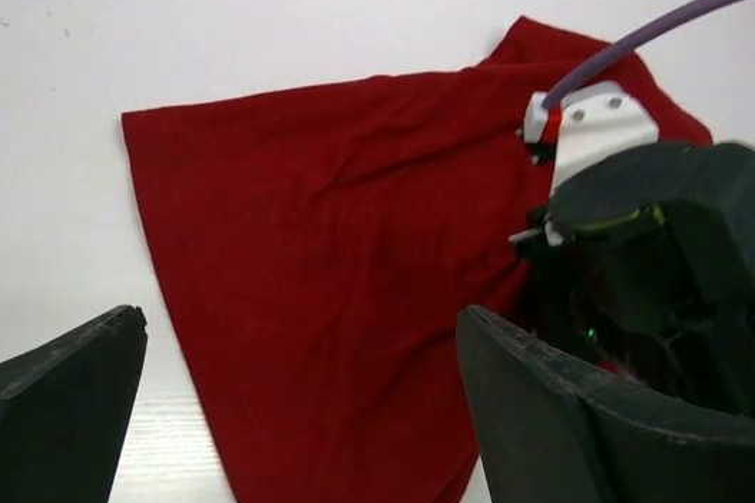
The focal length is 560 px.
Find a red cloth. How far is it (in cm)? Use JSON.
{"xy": [327, 224], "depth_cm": 42.2}
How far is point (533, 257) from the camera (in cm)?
31.1
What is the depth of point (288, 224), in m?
0.42
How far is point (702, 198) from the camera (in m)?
0.18
